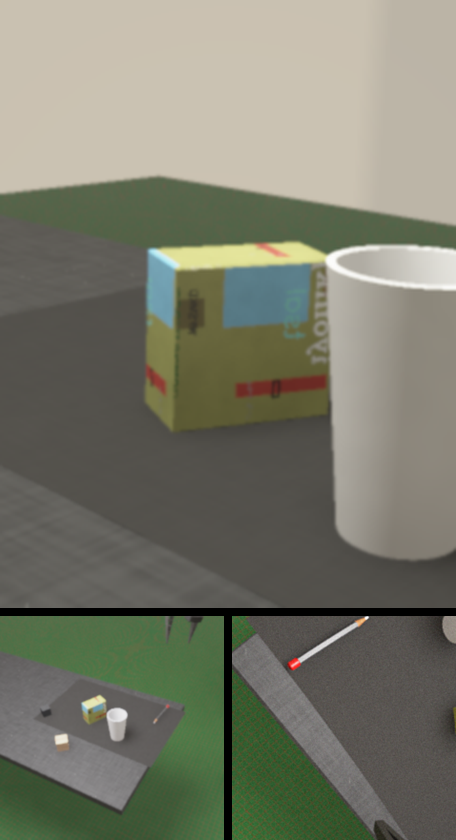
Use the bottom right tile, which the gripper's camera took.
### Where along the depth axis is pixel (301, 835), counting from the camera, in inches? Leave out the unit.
47.5

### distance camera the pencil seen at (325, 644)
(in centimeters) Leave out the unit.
34.8

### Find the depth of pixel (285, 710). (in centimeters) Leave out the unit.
34.8

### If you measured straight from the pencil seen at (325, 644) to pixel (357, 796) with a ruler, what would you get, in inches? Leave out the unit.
8.0

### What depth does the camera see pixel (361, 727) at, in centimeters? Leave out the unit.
38.9

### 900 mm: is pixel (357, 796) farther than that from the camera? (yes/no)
No.

